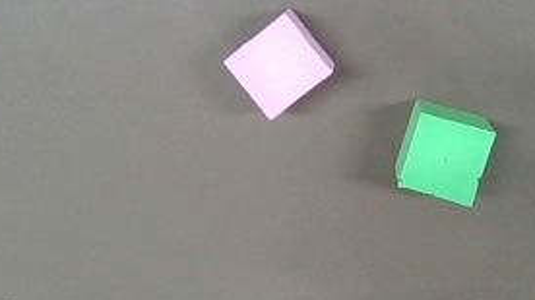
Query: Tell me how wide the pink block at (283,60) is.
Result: Around 6.6 centimetres across.
